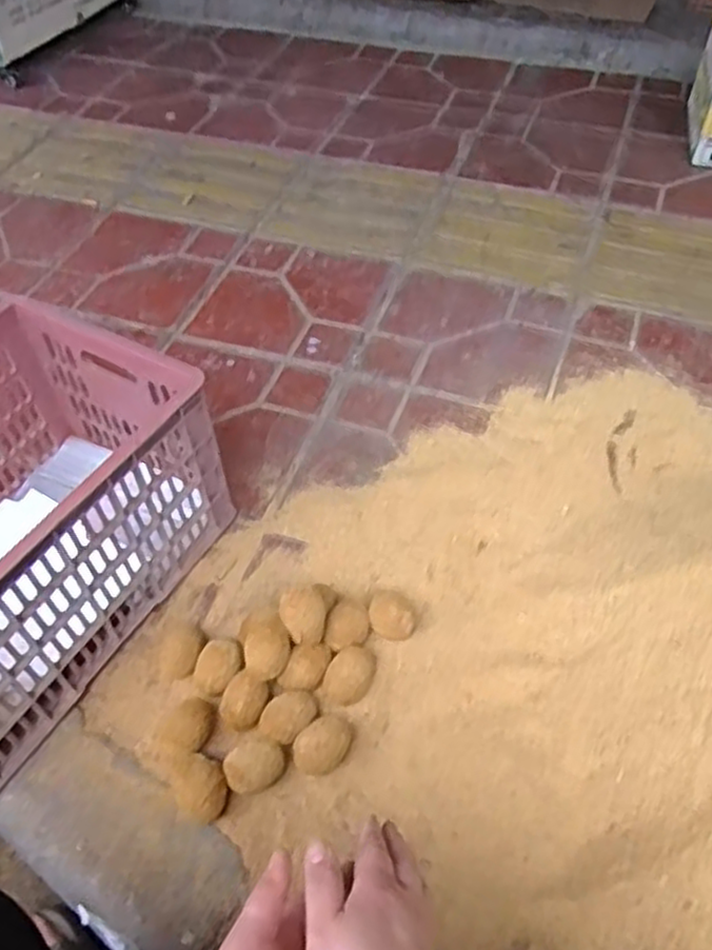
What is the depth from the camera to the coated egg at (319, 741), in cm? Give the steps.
Opposite edges: (323, 715), (323, 775)
Actual size across the line of sight ≈ 6.2 cm
Size in the image = 775 − 715 = 60 px
Focal length ≈ 750 px
Distance = focal length × actual size ÷ size in the image = 750 × 6.2 ÷ 60 = 77.5 cm
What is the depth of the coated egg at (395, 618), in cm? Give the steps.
Opposite edges: (393, 590), (393, 641)
Actual size across the line of sight ≈ 5.8 cm
Size in the image = 641 − 590 = 51 px
Distance = focal length × actual size ÷ size in the image = 750 × 5.8 ÷ 51 = 85.3 cm
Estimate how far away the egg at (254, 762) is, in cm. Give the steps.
Opposite edges: (222, 765), (286, 765)
Actual size across the line of sight ≈ 6.4 cm
Size in the image = 286 − 222 = 64 px
Distance = focal length × actual size ÷ size in the image = 750 × 6.4 ÷ 64 = 75.0 cm
